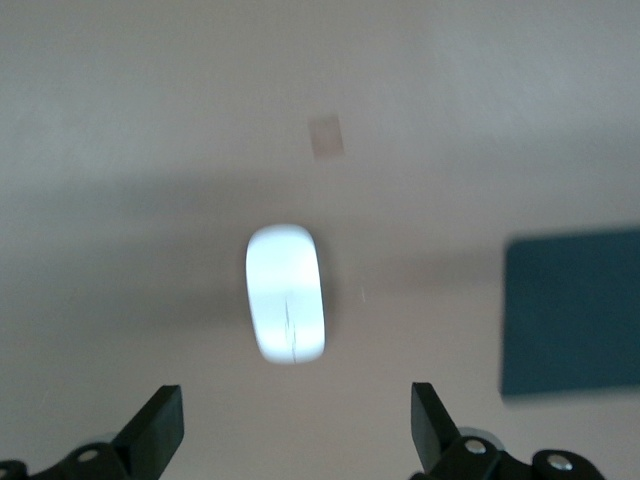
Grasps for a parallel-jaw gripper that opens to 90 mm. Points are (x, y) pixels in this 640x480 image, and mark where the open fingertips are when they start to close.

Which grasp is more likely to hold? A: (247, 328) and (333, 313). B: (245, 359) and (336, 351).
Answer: A

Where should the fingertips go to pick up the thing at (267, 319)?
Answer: [[240, 302], [334, 293]]

